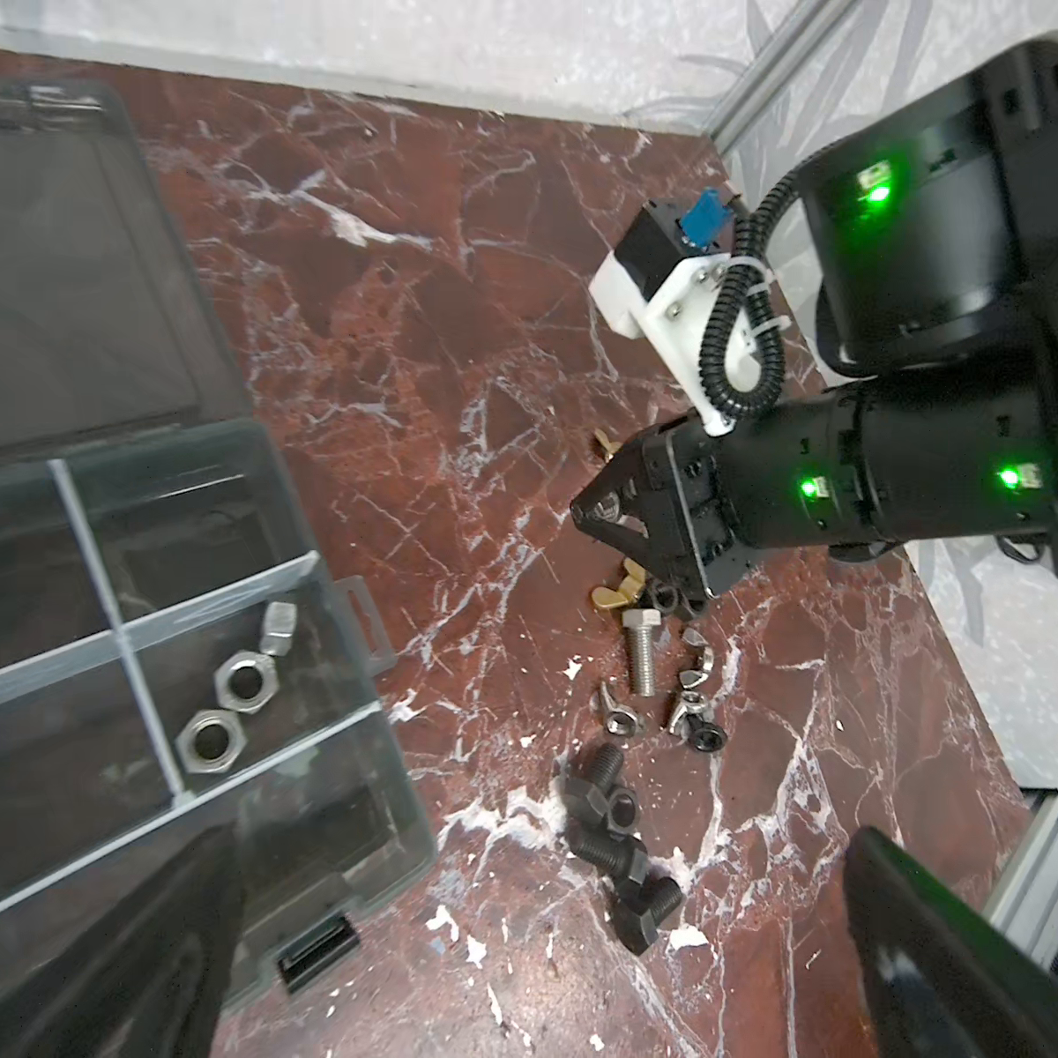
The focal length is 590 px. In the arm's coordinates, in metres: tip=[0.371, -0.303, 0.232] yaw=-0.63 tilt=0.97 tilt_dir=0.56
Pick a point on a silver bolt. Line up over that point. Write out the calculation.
Silver bolt: pixel (642, 655)
Where the gripper would land: (310, 827)
Gap right in the picture ≈ 0.183 m
Gap up in the picture ≈ 0.087 m
Picture right, in the arm's axes = (cos(yaw), sin(yaw)) = (cos(-0.63), sin(-0.63)) = (0.808, -0.589)
Picture up, in the arm's axes = (-sin(yaw), cos(yaw)) = (0.589, 0.808)
Move = gap right × picture right + gap up × picture up = 0.183 × (0.808, -0.589) + 0.087 × (0.589, 0.808) = (0.199, -0.037) m
New position = tip + move = (0.371, -0.303) + (0.199, -0.037) = (0.570, -0.340) m
Length of the move = √(0.199² + (-0.037)²) = 0.202 m
Lined up before the move (within 0.02 m)? 0.202 ≥ 0.02, so no
